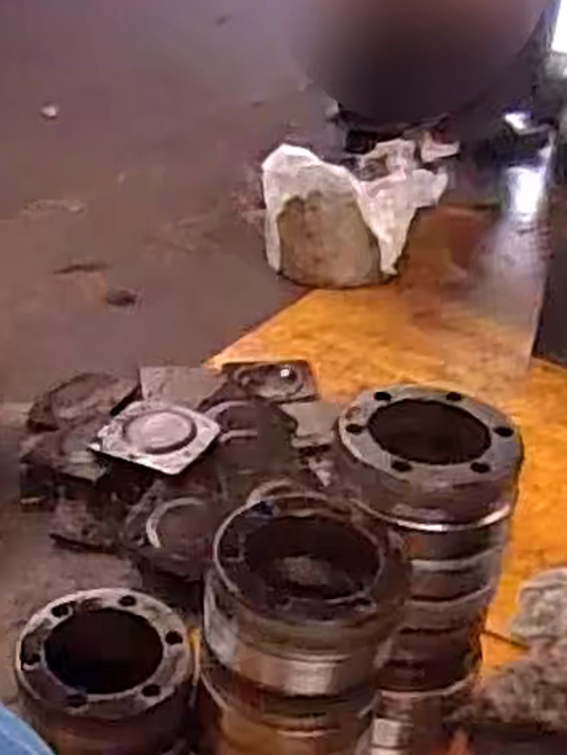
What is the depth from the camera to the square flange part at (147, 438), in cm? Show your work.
Edge pixels: (108, 420), (206, 452)
Actual size across the view ≈ 14.1 cm
Size in the image = √((206 - 108)² + (452 - 420)²) = 103 px
Focal length ≈ 1040 px
Depth = focal length × actual size / size in the image = 1040 × 14.1 / 103 = 142.4 cm
